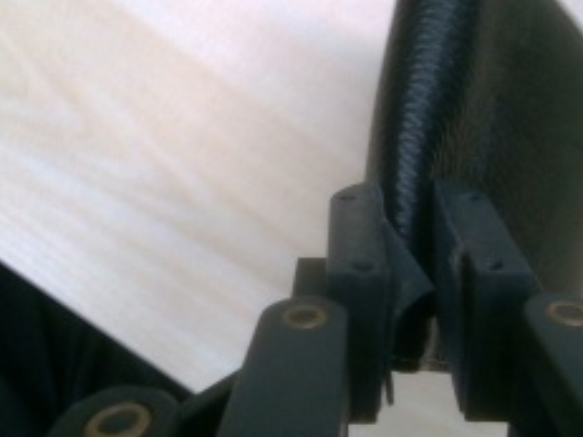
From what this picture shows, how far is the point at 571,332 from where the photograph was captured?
67 millimetres

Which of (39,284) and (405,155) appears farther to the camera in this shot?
(39,284)

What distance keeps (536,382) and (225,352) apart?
18.1cm

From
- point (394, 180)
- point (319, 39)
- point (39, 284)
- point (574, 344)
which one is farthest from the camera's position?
point (39, 284)

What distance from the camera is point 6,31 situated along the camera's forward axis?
227 millimetres

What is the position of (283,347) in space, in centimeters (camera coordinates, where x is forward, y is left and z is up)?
(6.9, 0.1, -1.6)

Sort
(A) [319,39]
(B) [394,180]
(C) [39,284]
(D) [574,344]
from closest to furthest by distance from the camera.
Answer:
(D) [574,344] → (B) [394,180] → (A) [319,39] → (C) [39,284]

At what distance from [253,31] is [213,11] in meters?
0.018

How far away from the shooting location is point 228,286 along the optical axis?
22.9 centimetres

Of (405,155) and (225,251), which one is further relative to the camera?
(225,251)

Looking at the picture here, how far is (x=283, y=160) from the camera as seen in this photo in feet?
0.714

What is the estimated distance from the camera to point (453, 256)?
86mm

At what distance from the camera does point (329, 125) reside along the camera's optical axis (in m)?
0.213

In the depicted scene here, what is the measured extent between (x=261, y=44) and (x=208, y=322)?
0.373 ft

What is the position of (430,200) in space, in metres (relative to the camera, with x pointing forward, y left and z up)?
(0.113, -0.029, 0.004)

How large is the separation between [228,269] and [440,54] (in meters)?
0.137

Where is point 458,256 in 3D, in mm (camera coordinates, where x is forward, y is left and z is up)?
(84, -26, -6)

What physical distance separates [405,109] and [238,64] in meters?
0.113

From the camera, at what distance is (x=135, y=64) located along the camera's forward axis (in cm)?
22.1

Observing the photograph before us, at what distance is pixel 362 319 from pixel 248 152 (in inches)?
5.81

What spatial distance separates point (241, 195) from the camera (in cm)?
22.2

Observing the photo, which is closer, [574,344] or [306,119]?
[574,344]

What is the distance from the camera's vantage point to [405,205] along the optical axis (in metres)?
0.113
